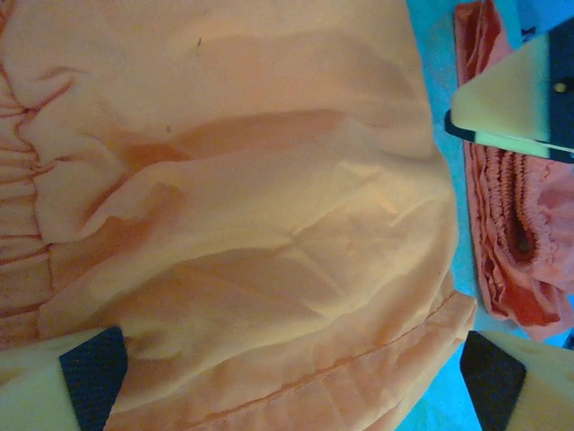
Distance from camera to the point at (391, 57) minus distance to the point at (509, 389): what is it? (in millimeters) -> approximately 123 mm
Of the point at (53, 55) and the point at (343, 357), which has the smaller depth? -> the point at (53, 55)
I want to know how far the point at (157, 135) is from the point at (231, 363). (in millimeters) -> approximately 85 mm
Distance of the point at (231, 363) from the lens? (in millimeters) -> approximately 116 mm
